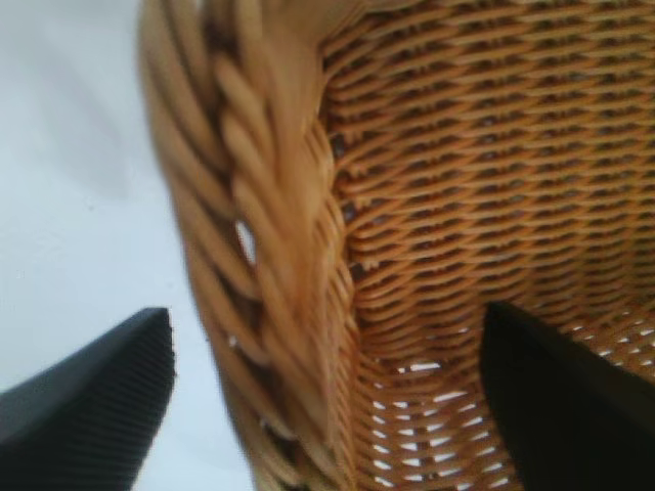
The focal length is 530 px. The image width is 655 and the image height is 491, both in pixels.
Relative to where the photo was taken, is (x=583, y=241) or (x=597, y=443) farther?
(x=583, y=241)

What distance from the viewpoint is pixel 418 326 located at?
0.591 feet

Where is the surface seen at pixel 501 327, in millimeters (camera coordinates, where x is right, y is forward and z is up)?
(36, 113, -20)

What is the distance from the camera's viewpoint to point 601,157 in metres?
0.171

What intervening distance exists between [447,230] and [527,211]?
0.029m

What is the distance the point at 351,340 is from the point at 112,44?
111 mm

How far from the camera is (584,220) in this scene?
0.180 m

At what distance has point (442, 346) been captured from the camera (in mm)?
185

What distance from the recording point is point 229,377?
0.258ft

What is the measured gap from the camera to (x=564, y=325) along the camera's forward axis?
0.196m

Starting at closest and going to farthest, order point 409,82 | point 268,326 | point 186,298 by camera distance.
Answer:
point 268,326 < point 409,82 < point 186,298

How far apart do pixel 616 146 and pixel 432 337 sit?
0.284ft

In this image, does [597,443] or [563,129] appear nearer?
[597,443]

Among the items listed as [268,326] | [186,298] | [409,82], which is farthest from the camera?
[186,298]

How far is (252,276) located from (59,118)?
10.5 centimetres

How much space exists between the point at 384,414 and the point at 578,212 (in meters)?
0.093

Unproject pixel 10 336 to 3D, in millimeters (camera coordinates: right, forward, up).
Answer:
(-100, 165, -32)

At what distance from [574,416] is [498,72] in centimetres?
10.1

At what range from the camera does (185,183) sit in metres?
0.069

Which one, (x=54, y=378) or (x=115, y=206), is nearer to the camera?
(x=54, y=378)

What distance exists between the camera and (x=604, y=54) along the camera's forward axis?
158mm

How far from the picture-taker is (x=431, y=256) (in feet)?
0.555

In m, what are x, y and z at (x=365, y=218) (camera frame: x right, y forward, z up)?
(0.010, 0.158, 0.004)
